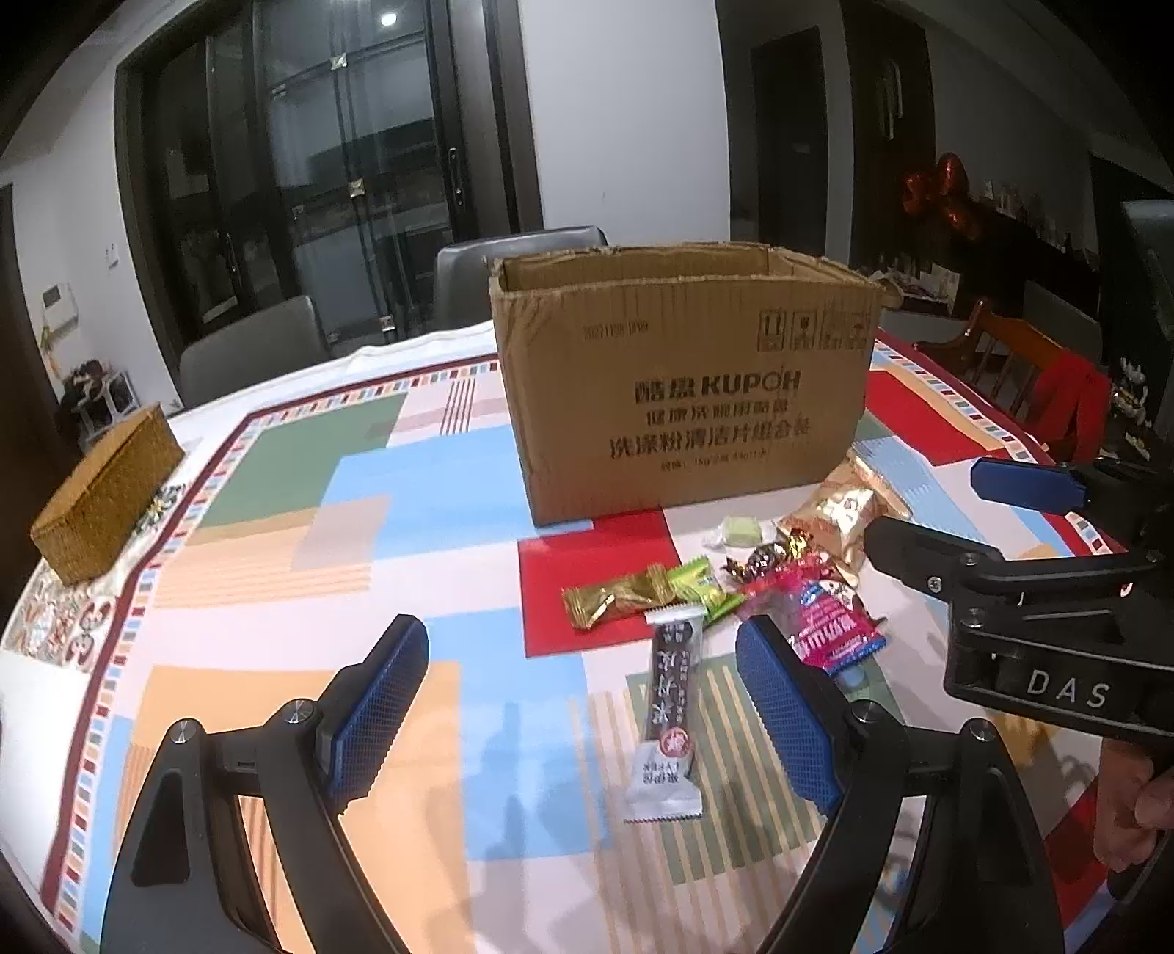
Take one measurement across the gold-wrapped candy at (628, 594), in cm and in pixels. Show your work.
Actual size ≈ 5.8 cm
Opposite edges: (567, 612), (669, 583)
Size in the image = sqrt((669 - 567)^2 + (612 - 583)^2) = 106 px
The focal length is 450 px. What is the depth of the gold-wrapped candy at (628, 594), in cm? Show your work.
Distance from the camera = focal length * actual size / size in the image = 450 * 5.8 / 106 = 24.6 cm
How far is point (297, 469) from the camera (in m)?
0.39
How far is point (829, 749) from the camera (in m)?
0.06
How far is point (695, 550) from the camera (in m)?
0.27
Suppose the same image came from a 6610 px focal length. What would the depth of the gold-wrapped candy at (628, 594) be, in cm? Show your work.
Distance from the camera = focal length * actual size / size in the image = 6610 * 5.8 / 106 = 361.7 cm
